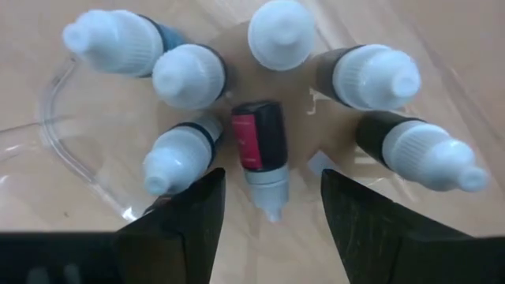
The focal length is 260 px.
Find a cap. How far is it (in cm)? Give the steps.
Position in the image: (281, 31)
Edges: (248, 35), (314, 35)
Size in pixels = 314 - 248 = 66 px
True size ~ 1.6 cm
Distance from the camera = focal length * true size / size in pixels = 260 * 1.6 / 66 = 6.3 cm
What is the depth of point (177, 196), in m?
0.07
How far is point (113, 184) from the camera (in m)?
0.12
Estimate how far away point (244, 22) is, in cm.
10.0
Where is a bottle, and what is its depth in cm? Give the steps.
Position in the image: (407, 143)
Edges: (412, 180), (434, 125)
Size in pixels = sqrt((434 - 412)**2 + (180 - 125)**2) = 59 px
True size ~ 1.7 cm
Distance from the camera = focal length * true size / size in pixels = 260 * 1.7 / 59 = 7.5 cm
